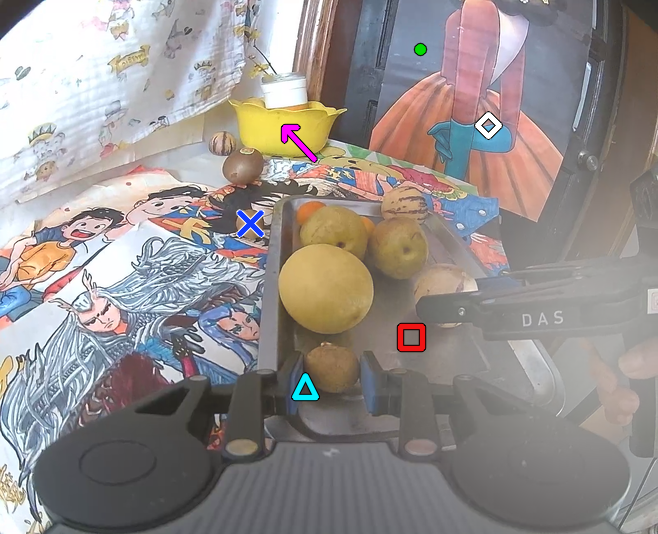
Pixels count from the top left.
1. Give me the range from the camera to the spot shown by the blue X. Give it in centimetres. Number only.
26.9
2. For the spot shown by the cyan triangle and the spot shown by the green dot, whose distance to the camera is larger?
spot shown by the green dot
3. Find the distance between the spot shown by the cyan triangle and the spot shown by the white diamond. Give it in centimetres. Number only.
88.0
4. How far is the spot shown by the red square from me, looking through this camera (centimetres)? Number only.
20.7
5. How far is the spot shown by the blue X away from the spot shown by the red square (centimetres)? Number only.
17.2
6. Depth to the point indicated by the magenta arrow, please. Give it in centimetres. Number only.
46.0
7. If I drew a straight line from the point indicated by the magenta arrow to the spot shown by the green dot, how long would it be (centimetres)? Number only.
53.4
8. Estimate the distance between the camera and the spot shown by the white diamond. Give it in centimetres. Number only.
70.3
